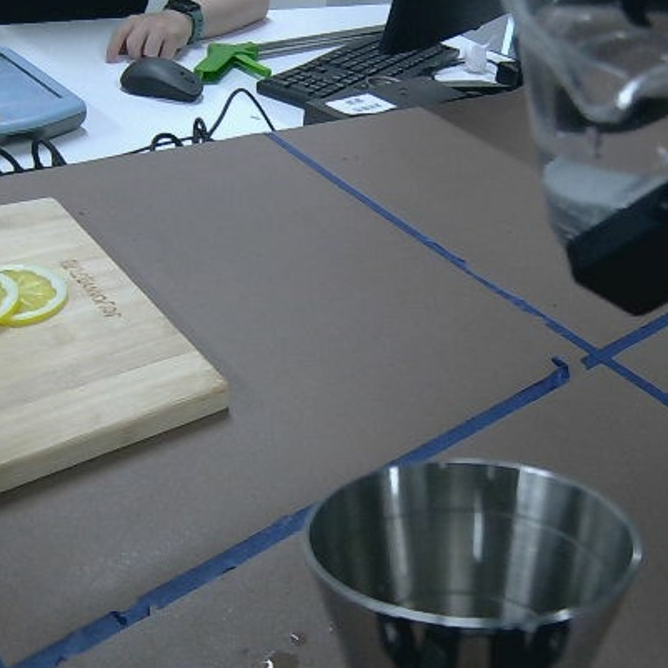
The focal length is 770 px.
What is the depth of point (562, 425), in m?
0.47
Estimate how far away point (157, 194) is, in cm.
60.8
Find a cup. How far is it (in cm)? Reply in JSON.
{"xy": [472, 578], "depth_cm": 14.5}
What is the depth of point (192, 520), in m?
0.36
